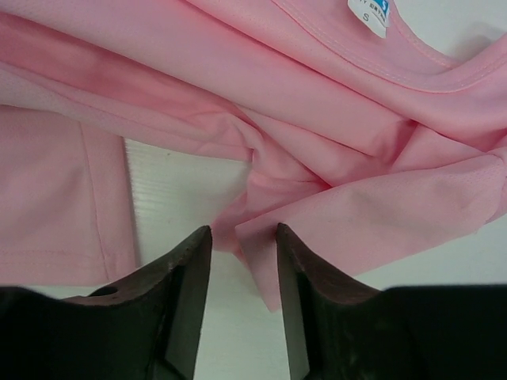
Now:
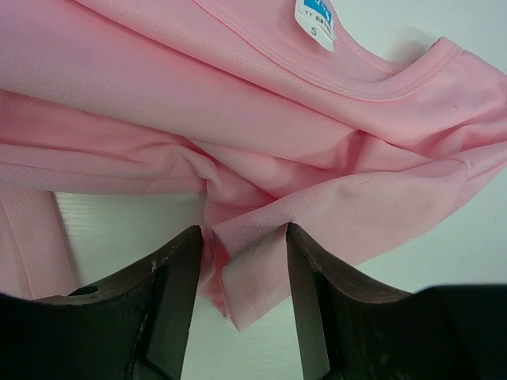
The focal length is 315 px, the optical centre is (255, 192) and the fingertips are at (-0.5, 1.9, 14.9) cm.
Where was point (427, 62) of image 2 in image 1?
[489, 56]
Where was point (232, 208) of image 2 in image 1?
[273, 179]
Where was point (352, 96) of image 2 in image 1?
[399, 84]
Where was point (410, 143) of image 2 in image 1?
[464, 136]
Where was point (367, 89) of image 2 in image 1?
[419, 79]
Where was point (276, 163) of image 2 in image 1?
[320, 141]
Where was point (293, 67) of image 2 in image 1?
[341, 50]
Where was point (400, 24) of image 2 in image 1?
[467, 19]
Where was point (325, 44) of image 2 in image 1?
[377, 31]
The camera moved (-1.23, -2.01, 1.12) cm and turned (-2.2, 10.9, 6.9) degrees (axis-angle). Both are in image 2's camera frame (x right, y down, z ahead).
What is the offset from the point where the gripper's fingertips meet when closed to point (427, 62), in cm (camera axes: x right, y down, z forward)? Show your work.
Match in image 1: (489, 56)
Lens distortion: small
With the camera's turn undone = (489, 56) rotated by (2.2, -10.9, -6.9) degrees = (394, 35)
Shift in x = 394 - 427 = -33 px
Pixels from centre = 394 - 255 = 139 px
Depth = (focal length * move right - pixels from centre * move ahead) / shift = (315 * (-1.23) - 139 * 1.12) / (-33) = (-387.45 - 155.68) / (-33) = -543.13 / (-33) = 16.5 cm
Right of the camera ~ 9.2 cm
Down from the camera ~ -6.9 cm
Offset = (right, down, depth) - fingertips = (9.2, -6.9, 16.5) - (-0.5, 1.9, 14.9) = (9.7, -8.8, 1.6) cm
Between the fingers? no
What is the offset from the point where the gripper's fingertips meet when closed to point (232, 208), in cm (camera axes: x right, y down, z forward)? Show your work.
Match in image 1: (273, 179)
Lens distortion: small
With the camera's turn undone = (273, 179) rotated by (2.2, -10.9, -6.9) degrees = (210, 168)
Shift in y = 168 - 208 = -40 px
Pixels from centre = 168 - 192 = -24 px
Depth = (focal length * move down - pixels from centre * move ahead) / shift = (315 * (-2.01) - (-24) * 1.12) / (-40) = (-633.15 - (-26.88)) / (-40) = -606.27 / (-40) = 15.2 cm
Right of the camera = (x - centre x) * depth / focal length = (232 - 255) * 15.2 / 315 = -1.1 cm
Down from the camera = (y - centre y) * depth / focal length = (208 - 192) * 15.2 / 315 = 0.8 cm
Offset = (right, down, depth) - fingertips = (-1.1, 0.8, 15.2) - (-0.5, 1.9, 14.9) = (-0.6, -1.1, 0.3) cm
Between the fingers? maybe
